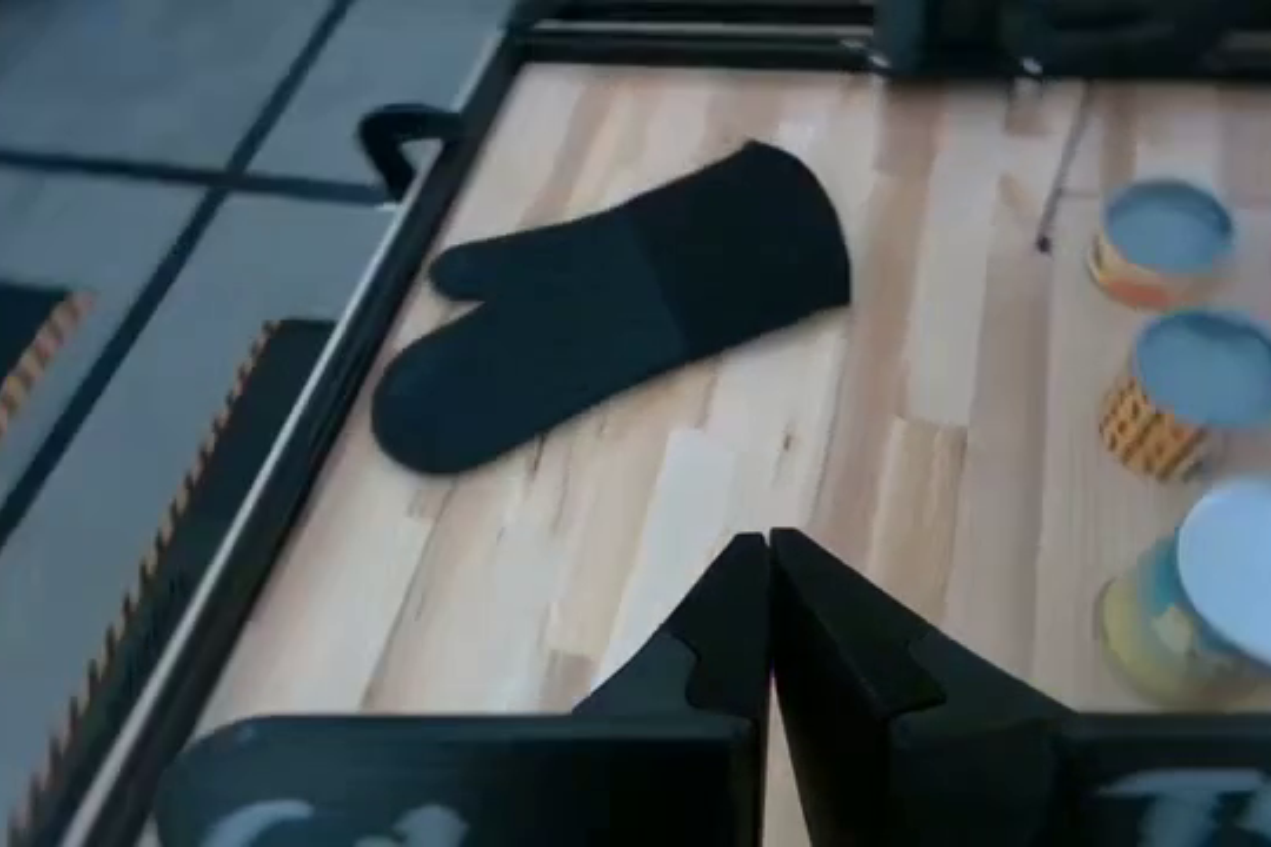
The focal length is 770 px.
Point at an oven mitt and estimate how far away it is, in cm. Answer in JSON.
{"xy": [624, 292], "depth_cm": 51.4}
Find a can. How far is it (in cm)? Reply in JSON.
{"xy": [1258, 601], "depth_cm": 25.0}
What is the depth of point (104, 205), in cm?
212.2
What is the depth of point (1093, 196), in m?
0.448
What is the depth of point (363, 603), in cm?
46.2
